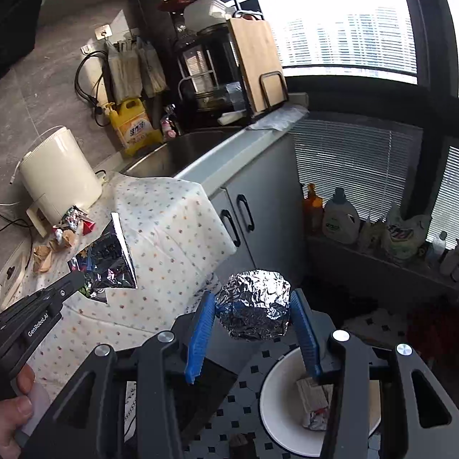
Query: Teleop here, how wide is the crumpled foil ball so I can set the jaws (cm)?
Result: 3.9
Query: distance camera the crumpled foil ball
In cm, please.
Result: 10.6
Query: I want to know how far the white bin is from the camera. In cm, please.
Result: 44.3
Query: The white bin seen at (x=284, y=398) to the low ledge seen at (x=347, y=259), how far (cm)?
Result: 67.4
